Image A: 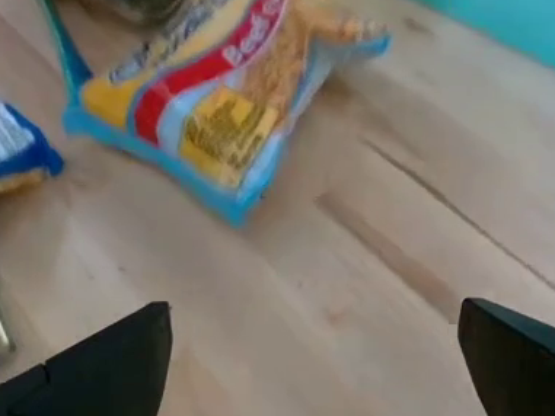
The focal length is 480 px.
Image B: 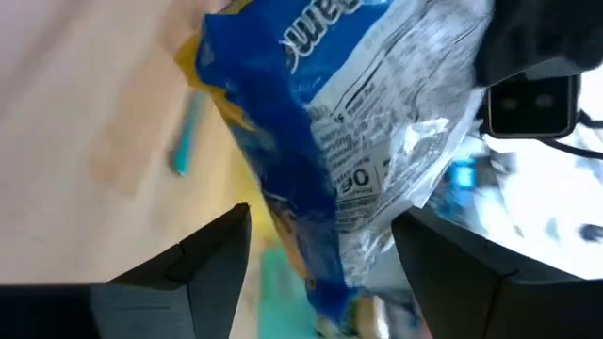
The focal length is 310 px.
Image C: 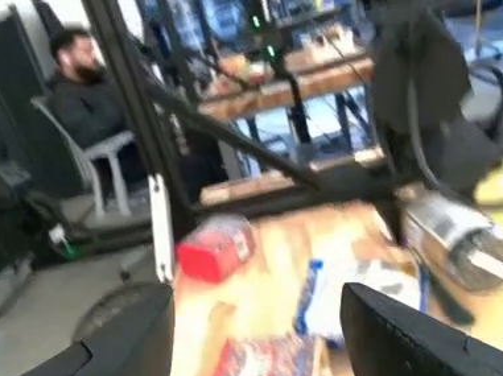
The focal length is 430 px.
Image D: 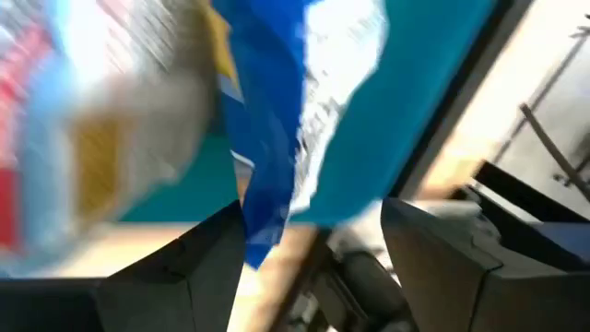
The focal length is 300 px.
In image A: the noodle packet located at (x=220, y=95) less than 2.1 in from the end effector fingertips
no
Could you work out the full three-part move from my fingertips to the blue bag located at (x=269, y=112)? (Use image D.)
left 0.7 in, up 1.6 in and back 0.6 in
